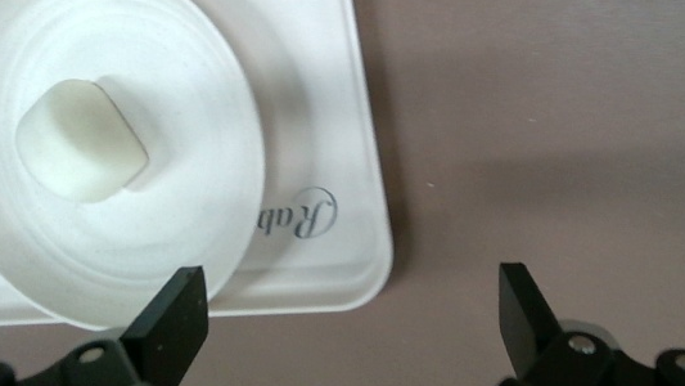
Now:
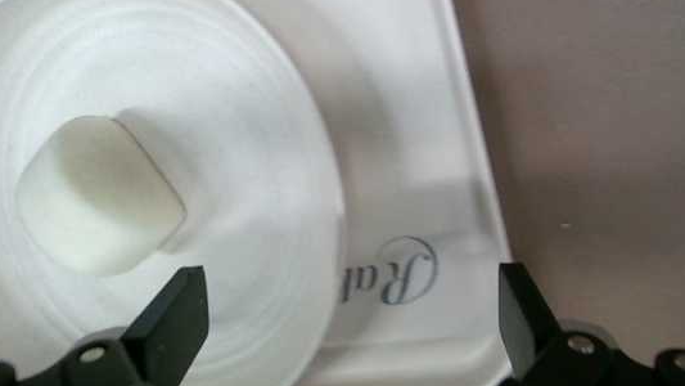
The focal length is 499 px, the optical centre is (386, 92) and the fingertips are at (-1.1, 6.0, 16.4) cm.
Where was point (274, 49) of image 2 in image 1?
[219, 40]
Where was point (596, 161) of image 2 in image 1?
[455, 138]
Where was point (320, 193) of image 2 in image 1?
[251, 151]
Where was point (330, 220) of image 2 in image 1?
[256, 172]
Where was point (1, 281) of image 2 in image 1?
out of view
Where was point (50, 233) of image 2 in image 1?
[41, 166]
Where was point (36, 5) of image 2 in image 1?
out of view
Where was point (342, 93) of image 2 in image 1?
[272, 73]
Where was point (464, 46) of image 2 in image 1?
[365, 47]
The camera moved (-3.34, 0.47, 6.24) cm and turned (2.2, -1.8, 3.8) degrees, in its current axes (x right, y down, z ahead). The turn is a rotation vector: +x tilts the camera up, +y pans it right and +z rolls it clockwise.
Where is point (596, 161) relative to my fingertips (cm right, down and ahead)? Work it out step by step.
Match in image 1: (455, 138)
Lens distortion: small
Corrected for the turn = (455, 138) rotated by (-2.2, 1.8, -3.8) degrees = (475, 152)
Disparity in x = 475 - 596 = -121 px
Pixels from centre = 475 - 386 = 89 px
Depth = (focal length * move right - pixels from centre * move ahead) / disparity = (499 * (-3.34) - 89 * 6.24) / (-121) = (-1666.66 - 555.36) / (-121) = -2222.02 / (-121) = 18.4 cm
Right of the camera = (x - centre x) * depth / focal length = (596 - 386) * 18.4 / 499 = 7.7 cm
Down from the camera = (y - centre y) * depth / focal length = (161 - 92) * 18.4 / 499 = 2.5 cm
From the fingertips = (right, down, depth) - fingertips = (7.7, 2.5, 18.4) - (-1.1, 6.0, 16.4) = (8.8, -3.5, 2.0) cm
Between the fingers? no
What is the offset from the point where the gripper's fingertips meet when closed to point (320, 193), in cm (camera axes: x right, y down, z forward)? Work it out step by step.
Match in image 1: (251, 151)
Lens distortion: small
Corrected for the turn = (251, 151) rotated by (-2.2, 1.8, -3.8) degrees = (272, 178)
Disparity in x = 272 - 320 = -48 px
Pixels from centre = 272 - 386 = -114 px
Depth = (focal length * move right - pixels from centre * move ahead) / disparity = (499 * (-3.34) - (-114) * 6.24) / (-48) = (-1666.66 - (-711.36)) / (-48) = -955.3 / (-48) = 19.9 cm
Right of the camera = (x - centre x) * depth / focal length = (320 - 386) * 19.9 / 499 = -2.6 cm
Down from the camera = (y - centre y) * depth / focal length = (193 - 92) * 19.9 / 499 = 4.0 cm
From the fingertips = (right, down, depth) - fingertips = (-2.6, 4.0, 19.9) - (-1.1, 6.0, 16.4) = (-1.5, -2.0, 3.5) cm
Between the fingers? no
